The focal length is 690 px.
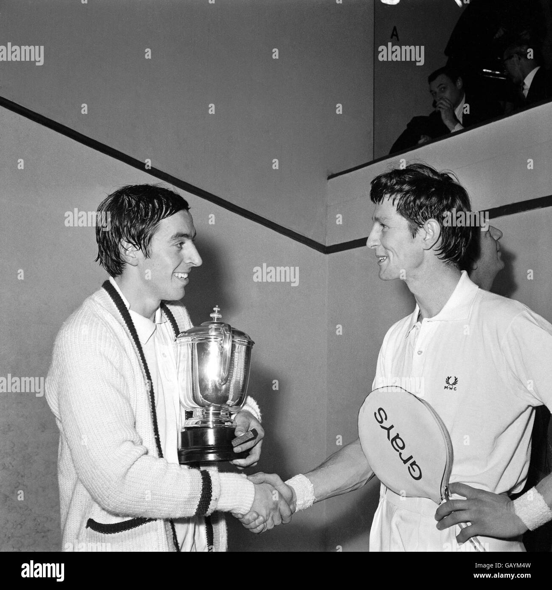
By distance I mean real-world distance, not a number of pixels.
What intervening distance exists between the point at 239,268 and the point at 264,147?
785 millimetres

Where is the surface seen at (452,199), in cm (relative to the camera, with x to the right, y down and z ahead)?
(55, -30, 216)

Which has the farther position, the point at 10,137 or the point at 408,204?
the point at 10,137

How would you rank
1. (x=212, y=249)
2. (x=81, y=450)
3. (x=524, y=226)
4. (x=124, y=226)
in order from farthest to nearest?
(x=212, y=249)
(x=524, y=226)
(x=124, y=226)
(x=81, y=450)

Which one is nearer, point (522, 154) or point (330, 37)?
point (522, 154)

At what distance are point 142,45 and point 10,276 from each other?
1.50 m

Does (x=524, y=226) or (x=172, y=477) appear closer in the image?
(x=172, y=477)

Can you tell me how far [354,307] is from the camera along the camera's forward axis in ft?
13.9

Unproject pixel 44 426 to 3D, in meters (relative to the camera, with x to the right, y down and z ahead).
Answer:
(-1.15, 0.65, 3.43)

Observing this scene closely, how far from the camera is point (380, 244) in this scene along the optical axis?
2.22m

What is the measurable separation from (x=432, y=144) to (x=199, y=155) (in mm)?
1323

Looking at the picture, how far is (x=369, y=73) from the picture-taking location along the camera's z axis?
15.4ft

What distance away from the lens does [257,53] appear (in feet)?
14.1

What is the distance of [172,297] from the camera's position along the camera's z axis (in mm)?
2098

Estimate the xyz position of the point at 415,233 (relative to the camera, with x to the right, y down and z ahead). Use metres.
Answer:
(0.43, -0.19, 2.14)

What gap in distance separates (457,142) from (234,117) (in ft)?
4.49

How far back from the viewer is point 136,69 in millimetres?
3844

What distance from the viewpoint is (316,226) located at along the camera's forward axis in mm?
4461

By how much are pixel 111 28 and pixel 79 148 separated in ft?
2.36

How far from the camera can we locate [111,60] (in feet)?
12.4

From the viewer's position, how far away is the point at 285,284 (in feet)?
14.1

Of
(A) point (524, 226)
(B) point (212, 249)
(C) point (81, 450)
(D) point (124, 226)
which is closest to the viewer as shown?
(C) point (81, 450)

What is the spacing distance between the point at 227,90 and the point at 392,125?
1.19m
